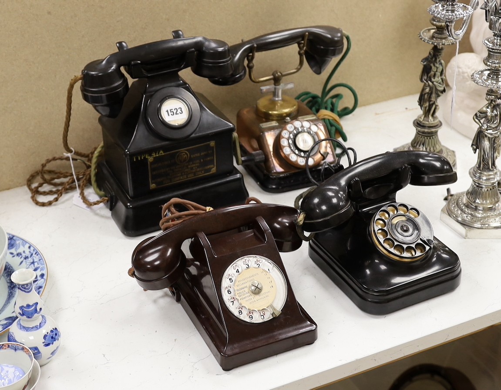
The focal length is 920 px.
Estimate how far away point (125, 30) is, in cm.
145.7
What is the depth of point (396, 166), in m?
1.243
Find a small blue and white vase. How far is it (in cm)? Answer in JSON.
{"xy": [32, 320], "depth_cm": 114.1}
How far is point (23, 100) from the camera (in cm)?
144.5
